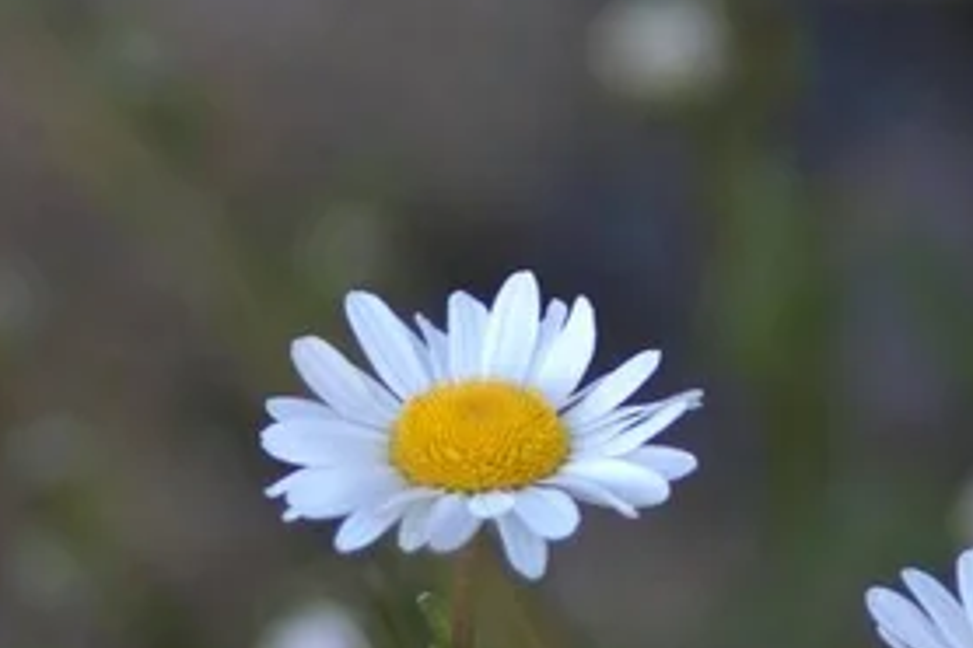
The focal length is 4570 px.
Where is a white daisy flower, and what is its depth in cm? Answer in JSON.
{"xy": [470, 429], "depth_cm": 41.8}
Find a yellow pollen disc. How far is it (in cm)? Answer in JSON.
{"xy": [477, 439], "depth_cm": 41.7}
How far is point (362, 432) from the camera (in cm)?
42.2
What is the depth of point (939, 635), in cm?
42.3
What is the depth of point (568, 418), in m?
0.429
